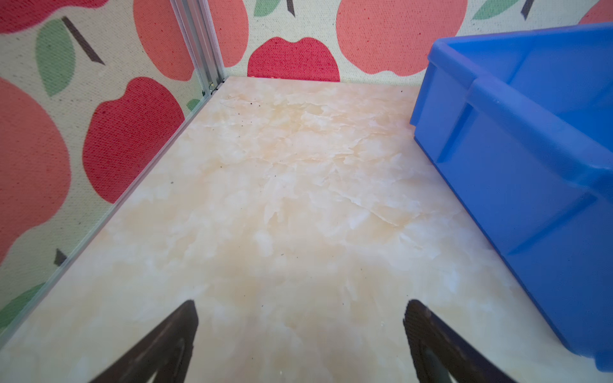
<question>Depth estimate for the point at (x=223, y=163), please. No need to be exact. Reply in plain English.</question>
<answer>The range from the camera to the point at (x=223, y=163) is 10 in.</answer>
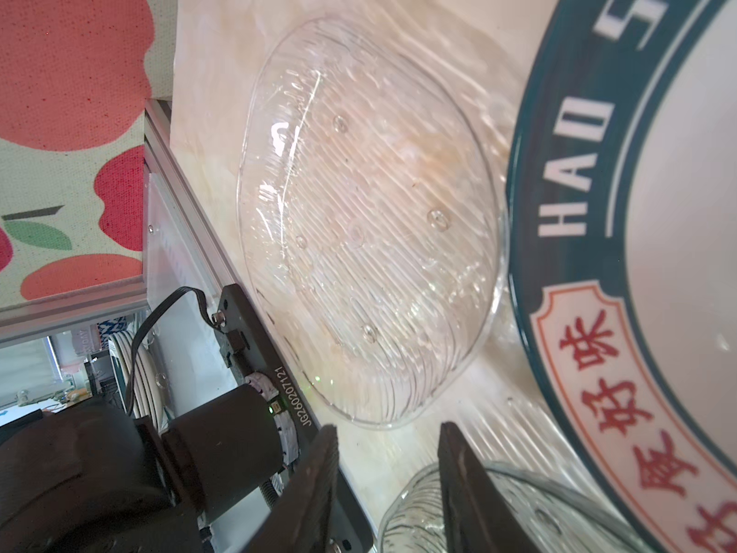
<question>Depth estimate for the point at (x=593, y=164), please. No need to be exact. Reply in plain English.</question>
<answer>The range from the camera to the point at (x=593, y=164) is 3 in.</answer>
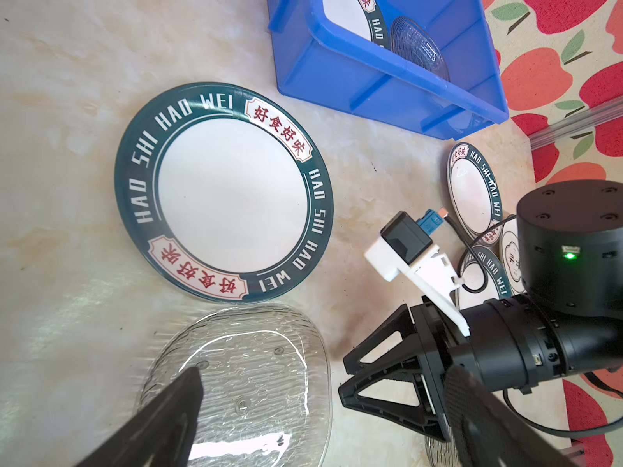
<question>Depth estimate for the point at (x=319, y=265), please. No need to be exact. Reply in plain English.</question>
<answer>The range from the camera to the point at (x=319, y=265) is 11 in.</answer>
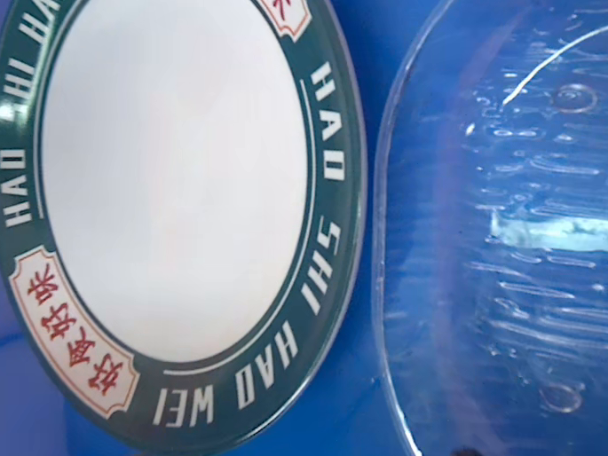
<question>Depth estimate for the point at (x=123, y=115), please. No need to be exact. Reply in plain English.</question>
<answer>The range from the camera to the point at (x=123, y=115) is 9 in.</answer>
